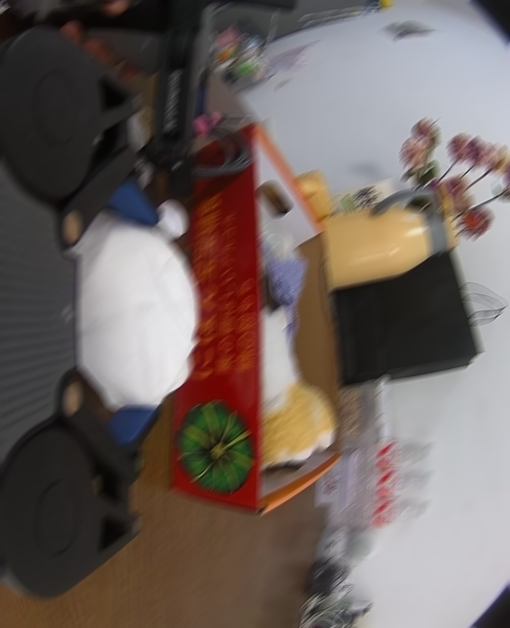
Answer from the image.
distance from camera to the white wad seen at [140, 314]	113 millimetres
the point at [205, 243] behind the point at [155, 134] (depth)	80 millimetres
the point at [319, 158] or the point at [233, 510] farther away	the point at [319, 158]
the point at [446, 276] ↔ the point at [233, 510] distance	587 millimetres
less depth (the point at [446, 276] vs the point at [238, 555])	the point at [238, 555]
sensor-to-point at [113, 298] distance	107 millimetres
